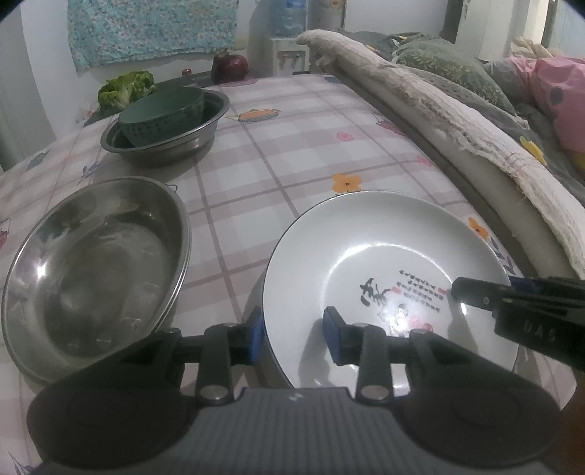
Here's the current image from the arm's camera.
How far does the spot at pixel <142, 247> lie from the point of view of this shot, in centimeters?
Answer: about 21.1 cm
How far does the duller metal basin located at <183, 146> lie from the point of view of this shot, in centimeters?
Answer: about 26.3 cm
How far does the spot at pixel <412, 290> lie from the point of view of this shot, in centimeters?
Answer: about 18.8 cm
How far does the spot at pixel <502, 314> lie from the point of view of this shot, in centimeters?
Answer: about 11.6 cm
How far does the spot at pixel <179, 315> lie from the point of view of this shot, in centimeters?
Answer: about 17.8 cm
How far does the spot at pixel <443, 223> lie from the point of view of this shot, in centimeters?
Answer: about 20.0 cm
